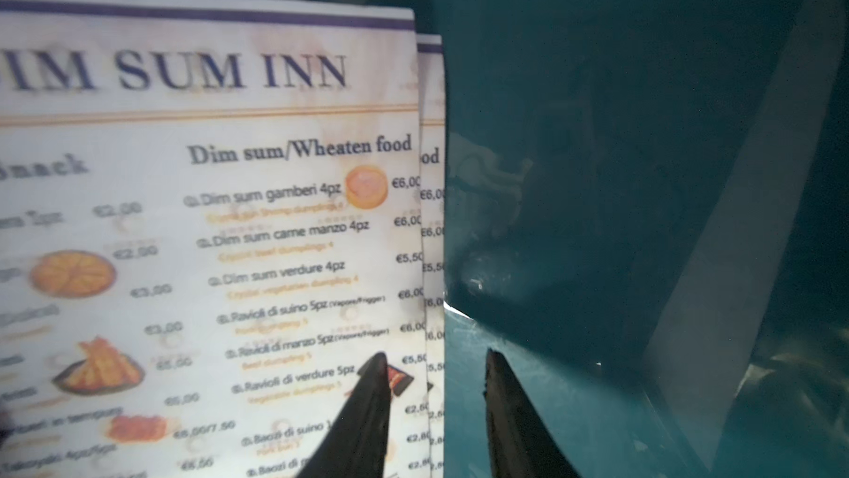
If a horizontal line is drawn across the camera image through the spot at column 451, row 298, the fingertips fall below it.
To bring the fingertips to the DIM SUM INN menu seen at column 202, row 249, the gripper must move 0.065 meters left, 0.036 meters up and 0.009 meters forward.
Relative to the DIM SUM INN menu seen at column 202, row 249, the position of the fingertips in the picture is lower.
